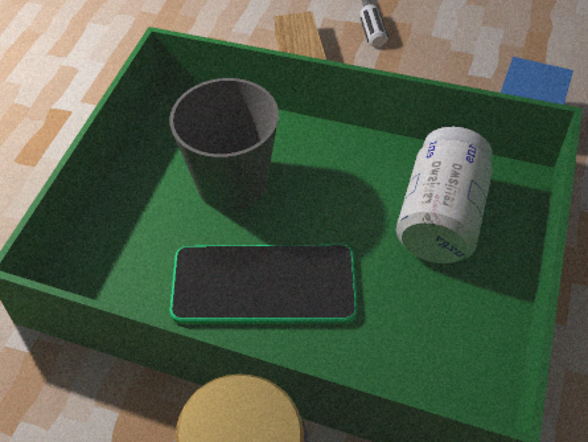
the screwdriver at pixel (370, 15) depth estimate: 83.8 centimetres
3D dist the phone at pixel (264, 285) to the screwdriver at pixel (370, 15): 34.6 centimetres
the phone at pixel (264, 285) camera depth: 65.1 centimetres
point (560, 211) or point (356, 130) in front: point (560, 211)
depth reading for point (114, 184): 72.6 centimetres
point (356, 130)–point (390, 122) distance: 3.5 centimetres
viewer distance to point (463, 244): 63.4 centimetres
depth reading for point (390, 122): 74.8 centimetres
